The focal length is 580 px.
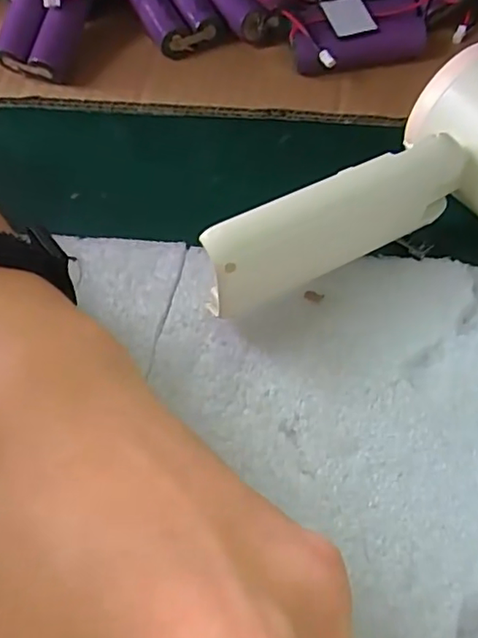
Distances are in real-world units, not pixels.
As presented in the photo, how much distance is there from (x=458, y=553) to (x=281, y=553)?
8.3 centimetres

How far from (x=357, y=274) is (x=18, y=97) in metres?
0.20

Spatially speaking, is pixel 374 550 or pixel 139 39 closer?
pixel 374 550

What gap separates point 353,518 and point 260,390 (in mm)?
54

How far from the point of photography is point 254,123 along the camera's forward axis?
29.4 cm

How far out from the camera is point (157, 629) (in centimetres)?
10.2

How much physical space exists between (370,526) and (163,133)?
22.4cm

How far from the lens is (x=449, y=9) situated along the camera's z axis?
0.983 ft

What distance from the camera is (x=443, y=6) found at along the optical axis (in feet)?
0.97

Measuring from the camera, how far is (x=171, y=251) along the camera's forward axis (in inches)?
9.55

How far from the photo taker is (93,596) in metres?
0.11

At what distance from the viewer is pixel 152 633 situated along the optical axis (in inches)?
4.02

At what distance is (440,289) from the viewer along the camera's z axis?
0.22 meters

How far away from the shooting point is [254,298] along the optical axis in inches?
7.88

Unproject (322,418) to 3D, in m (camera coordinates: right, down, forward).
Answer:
(0.029, 0.035, 0.197)

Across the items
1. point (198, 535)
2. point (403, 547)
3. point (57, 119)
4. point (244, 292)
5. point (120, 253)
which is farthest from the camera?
point (57, 119)

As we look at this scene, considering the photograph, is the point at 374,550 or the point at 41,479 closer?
the point at 41,479

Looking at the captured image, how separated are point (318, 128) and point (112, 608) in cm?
24.6

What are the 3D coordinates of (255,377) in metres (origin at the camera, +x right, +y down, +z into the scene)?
(0.006, 0.021, 0.208)

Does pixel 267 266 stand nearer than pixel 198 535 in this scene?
No

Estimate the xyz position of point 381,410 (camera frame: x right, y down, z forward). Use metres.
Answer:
(0.049, 0.032, 0.195)

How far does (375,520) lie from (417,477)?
2.0 centimetres

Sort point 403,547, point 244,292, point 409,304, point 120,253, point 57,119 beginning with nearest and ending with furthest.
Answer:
1. point 403,547
2. point 244,292
3. point 409,304
4. point 120,253
5. point 57,119
